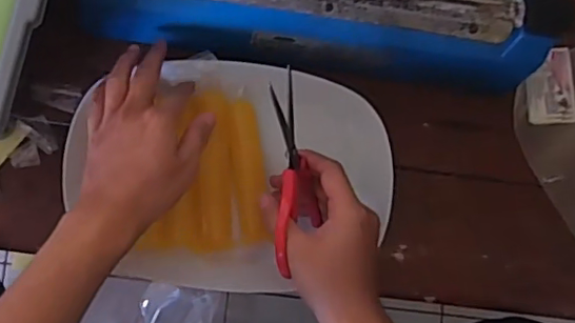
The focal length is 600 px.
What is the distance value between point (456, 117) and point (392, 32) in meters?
0.110

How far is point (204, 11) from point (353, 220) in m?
0.212

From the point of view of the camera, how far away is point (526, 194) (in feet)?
1.935

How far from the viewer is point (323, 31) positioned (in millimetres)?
512

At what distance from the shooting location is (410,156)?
1.856 ft

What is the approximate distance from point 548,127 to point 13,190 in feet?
1.631

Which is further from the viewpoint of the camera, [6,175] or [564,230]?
[564,230]

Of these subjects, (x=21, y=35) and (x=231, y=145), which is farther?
(x=231, y=145)

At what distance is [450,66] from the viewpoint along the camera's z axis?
55.2 centimetres

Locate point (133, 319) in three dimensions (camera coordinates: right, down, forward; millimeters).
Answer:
(-209, 212, 774)

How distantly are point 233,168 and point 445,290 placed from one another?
22.3cm

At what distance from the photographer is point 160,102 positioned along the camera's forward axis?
0.464m

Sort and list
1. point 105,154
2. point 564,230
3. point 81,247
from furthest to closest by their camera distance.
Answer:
point 564,230, point 105,154, point 81,247

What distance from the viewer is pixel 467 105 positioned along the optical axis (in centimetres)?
57.7

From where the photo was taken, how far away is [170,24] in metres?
0.502

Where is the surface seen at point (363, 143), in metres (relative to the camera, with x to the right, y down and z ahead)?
(0.064, -0.015, 0.547)

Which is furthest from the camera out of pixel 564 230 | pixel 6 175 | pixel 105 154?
pixel 564 230

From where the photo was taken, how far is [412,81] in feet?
1.816

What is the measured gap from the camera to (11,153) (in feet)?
1.633

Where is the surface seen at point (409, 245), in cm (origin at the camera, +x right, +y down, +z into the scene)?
(10.6, 7.8, 56.2)

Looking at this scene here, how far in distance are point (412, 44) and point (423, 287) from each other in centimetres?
21.6

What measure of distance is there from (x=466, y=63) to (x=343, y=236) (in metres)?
0.214

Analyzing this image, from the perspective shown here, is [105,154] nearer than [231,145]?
Yes
